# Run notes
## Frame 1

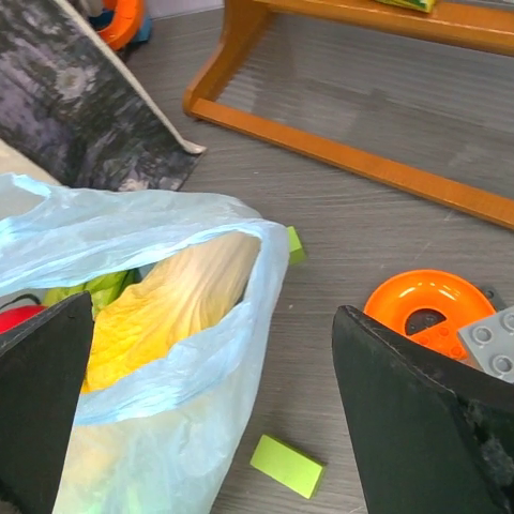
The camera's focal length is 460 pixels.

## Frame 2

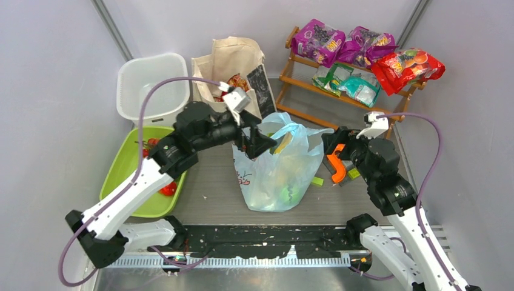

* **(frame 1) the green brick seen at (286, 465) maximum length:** 51 mm
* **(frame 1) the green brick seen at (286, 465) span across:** 28 mm
